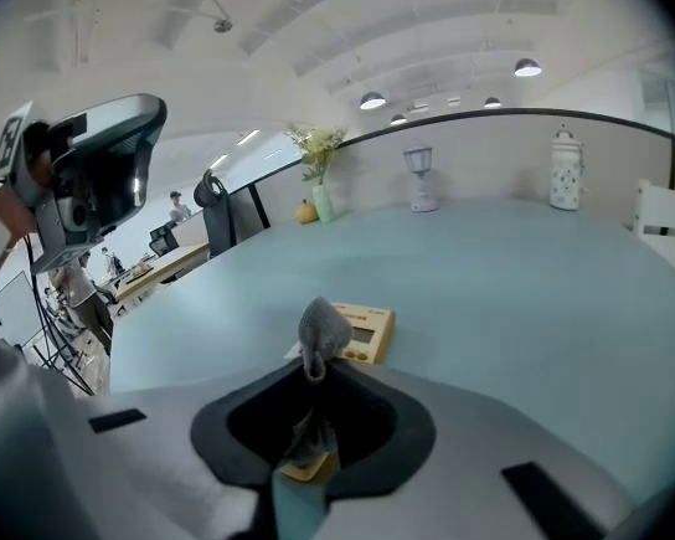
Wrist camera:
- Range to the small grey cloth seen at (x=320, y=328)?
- 10 centimetres
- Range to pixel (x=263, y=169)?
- 477 centimetres
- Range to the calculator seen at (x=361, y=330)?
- 16 centimetres
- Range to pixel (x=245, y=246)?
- 65 centimetres
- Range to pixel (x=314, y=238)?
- 49 centimetres
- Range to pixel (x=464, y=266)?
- 23 centimetres
